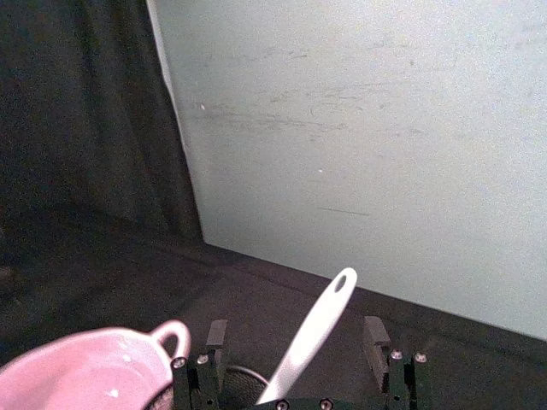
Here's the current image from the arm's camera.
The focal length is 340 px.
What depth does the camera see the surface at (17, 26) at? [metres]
Depth: 0.691 metres.

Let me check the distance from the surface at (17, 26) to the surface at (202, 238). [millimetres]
Just about 671 millimetres.

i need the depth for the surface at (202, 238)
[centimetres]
Depth: 105.2 centimetres.

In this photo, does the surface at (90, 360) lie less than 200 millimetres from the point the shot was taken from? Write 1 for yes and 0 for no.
0

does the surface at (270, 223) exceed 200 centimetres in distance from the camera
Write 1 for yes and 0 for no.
0

